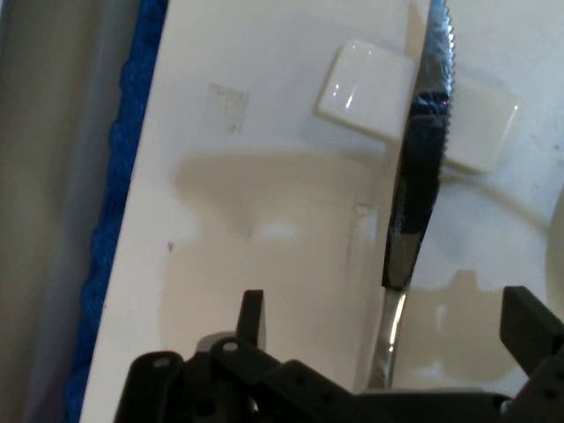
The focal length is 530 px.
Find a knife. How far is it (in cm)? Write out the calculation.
Position in the image: (416, 187)
Edges: (394, 192), (435, 199)
Apparent size = sqrt((435 - 394)^2 + (199 - 192)^2) = 42 px
Real size ≈ 1.6 cm
Depth = focal length * real size / apparent size = 530 * 1.6 / 42 = 20.2 cm
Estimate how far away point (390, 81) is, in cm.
21.2
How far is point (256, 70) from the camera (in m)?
0.240
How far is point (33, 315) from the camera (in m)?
0.456
